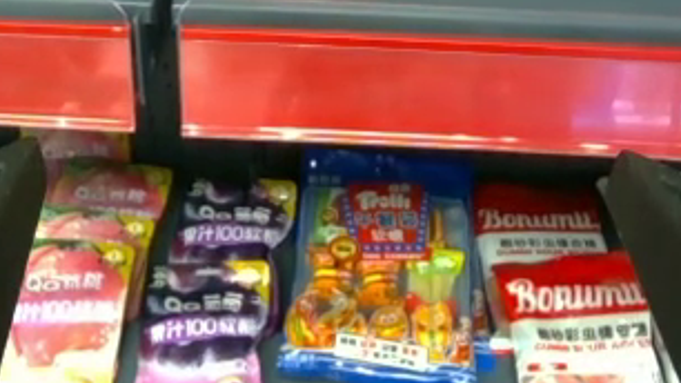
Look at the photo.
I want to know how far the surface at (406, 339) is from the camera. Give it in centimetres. Roughly 59.4 centimetres from the viewpoint.
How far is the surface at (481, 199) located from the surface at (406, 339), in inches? Close to 7.6 inches.
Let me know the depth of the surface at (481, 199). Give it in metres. 0.727 metres.
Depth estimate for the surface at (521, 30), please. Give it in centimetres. About 25.8 centimetres.
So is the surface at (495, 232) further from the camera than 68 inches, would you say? No
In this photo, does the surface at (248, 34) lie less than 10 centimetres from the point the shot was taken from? No
